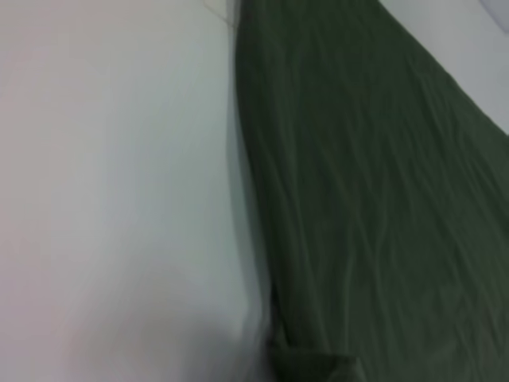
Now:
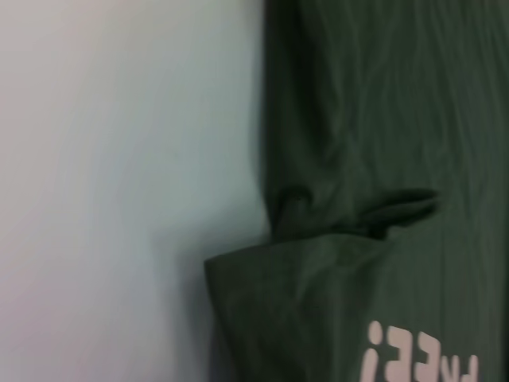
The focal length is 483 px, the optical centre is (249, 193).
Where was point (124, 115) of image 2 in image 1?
[184, 351]
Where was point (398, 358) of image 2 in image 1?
out of view
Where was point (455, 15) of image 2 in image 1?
[438, 163]
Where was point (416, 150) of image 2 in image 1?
[436, 299]
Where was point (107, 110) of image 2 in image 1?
[170, 351]
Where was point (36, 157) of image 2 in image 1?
out of view
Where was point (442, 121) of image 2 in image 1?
[452, 263]
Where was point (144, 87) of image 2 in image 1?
[196, 318]
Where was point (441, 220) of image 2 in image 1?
[477, 362]
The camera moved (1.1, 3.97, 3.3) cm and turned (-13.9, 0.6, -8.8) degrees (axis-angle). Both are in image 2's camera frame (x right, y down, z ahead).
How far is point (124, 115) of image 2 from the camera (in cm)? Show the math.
In image 1: (184, 351)
Lens distortion: small
Corrected for the turn = (184, 351) rotated by (13.9, -0.6, 8.8) degrees = (168, 218)
Shift in y = 218 - 115 = 103 px
Pixels from centre = 218 - 193 = 25 px
Depth = (focal length · move down - pixels from centre · move ahead) / shift = (483 · 3.97 - 25 · 3.3) / 103 = (1917.51 - 82.5) / 103 = 1835.01 / 103 = 17.8 cm
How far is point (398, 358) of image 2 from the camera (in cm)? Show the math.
In image 1: out of view, so can't triangulate
Depth by eye ≈ 29.8 cm
